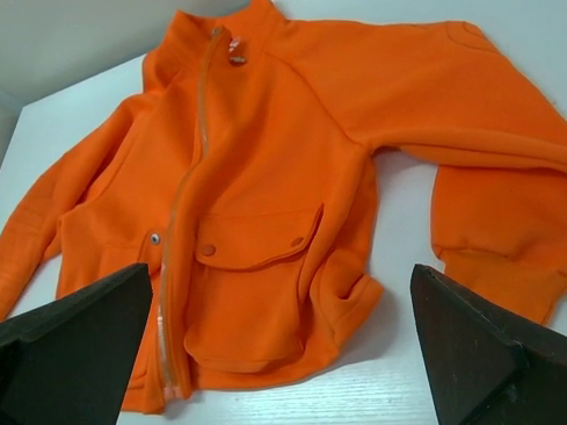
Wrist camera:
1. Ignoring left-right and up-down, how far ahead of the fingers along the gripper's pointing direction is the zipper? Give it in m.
Approximately 0.106 m.
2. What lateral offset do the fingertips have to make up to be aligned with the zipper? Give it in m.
0.133 m left.
